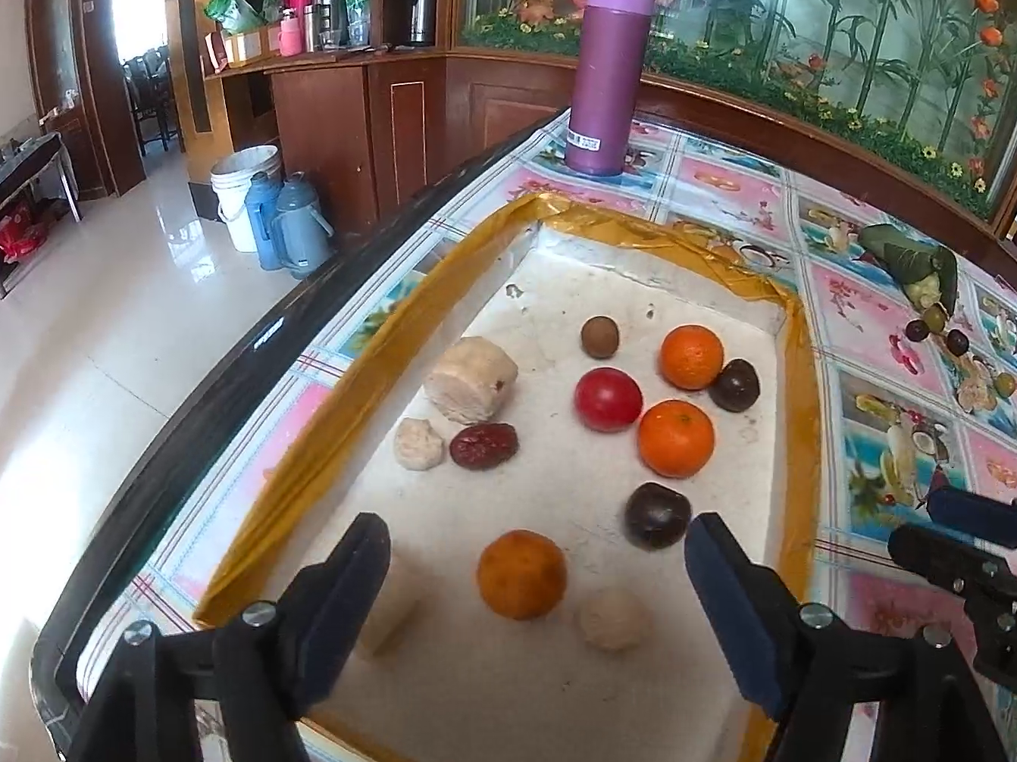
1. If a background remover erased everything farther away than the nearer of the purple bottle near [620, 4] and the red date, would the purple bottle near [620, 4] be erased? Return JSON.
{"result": "yes"}
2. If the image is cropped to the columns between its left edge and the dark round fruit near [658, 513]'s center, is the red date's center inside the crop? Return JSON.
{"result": "yes"}
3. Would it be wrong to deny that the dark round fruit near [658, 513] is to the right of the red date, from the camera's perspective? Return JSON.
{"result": "yes"}
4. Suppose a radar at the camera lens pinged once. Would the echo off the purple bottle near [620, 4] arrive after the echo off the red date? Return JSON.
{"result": "yes"}
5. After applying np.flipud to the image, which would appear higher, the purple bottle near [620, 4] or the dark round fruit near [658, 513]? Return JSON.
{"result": "the dark round fruit"}
